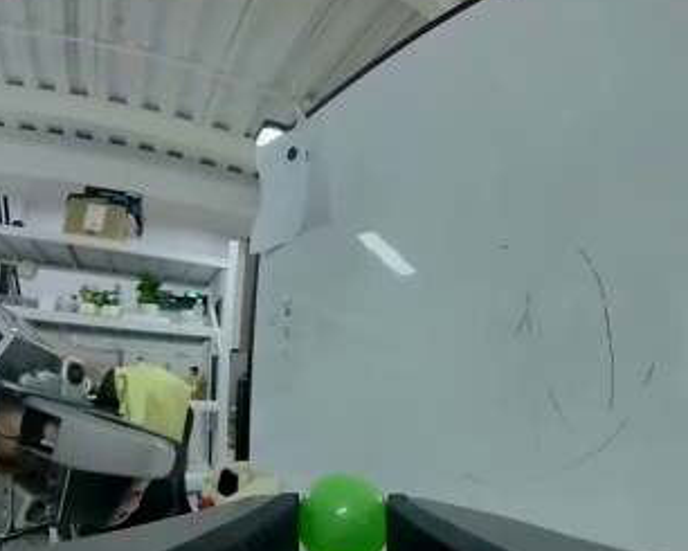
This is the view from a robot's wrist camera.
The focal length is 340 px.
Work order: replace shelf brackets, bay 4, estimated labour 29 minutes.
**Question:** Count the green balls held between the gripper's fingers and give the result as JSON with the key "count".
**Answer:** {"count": 1}

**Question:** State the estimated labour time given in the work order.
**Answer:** 29 minutes

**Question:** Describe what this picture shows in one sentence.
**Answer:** A gripper holds a shiny green ball in front of a large whiteboard with faint marker lines, with shelves of plants and a box in the background on the left.

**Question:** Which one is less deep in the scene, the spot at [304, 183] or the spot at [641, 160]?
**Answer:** The spot at [641, 160].

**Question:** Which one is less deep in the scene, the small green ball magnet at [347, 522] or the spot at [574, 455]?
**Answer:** The small green ball magnet at [347, 522].

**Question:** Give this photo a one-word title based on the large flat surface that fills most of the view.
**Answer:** Whiteboard

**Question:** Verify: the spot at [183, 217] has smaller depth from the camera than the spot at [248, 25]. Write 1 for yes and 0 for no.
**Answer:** 0

